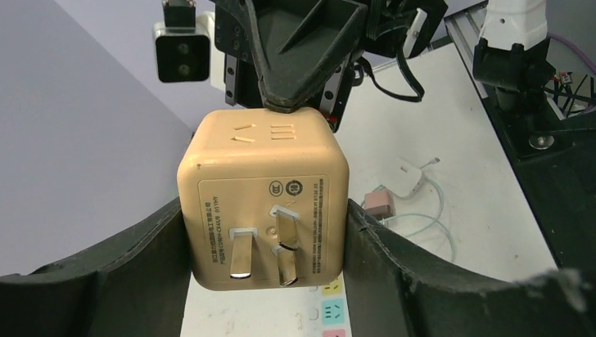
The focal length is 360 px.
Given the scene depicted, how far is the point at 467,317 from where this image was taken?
2.00 inches

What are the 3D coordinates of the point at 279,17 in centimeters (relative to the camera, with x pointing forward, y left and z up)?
(19.5, 1.0, 8.4)

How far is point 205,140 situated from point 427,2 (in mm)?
273

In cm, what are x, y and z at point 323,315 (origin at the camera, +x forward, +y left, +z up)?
(51.9, -3.7, -21.4)

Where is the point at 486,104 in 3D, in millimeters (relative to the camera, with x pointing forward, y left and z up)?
(615, -322, 110)

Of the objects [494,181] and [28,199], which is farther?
[28,199]

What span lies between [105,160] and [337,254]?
0.755 metres

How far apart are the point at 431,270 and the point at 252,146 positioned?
0.219ft

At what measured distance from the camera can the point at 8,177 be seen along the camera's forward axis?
1.832 ft

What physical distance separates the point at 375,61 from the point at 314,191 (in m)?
0.779

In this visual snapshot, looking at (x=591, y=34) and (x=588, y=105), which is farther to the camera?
(x=591, y=34)

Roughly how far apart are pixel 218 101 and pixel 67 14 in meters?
0.398

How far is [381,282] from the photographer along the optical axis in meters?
0.085

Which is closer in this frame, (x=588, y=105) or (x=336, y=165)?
(x=336, y=165)

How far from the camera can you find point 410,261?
82mm

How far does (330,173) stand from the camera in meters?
0.114

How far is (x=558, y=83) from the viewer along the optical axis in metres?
0.579

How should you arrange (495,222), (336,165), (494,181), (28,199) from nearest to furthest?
(336,165) < (495,222) < (494,181) < (28,199)

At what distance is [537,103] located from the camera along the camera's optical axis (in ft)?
1.782

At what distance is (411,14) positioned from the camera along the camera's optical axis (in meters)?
0.300

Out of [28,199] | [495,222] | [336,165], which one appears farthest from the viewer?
[28,199]

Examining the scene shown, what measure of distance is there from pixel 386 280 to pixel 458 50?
75.7 centimetres

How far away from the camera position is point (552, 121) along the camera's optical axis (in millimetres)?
544
